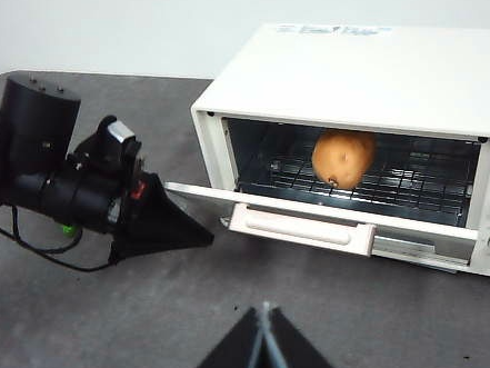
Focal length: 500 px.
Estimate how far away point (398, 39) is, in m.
0.567
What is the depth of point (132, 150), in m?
0.457
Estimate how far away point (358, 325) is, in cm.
53.8
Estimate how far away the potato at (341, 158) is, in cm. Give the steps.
True size ≈ 6.2 cm
Endpoints: (312, 154), (372, 163)
Size in pixels = √((372 − 312)² + (163 − 154)²) = 61 px
Depth = focal length × true size / size in pixels = 500 × 6.2 / 61 = 50.8 cm
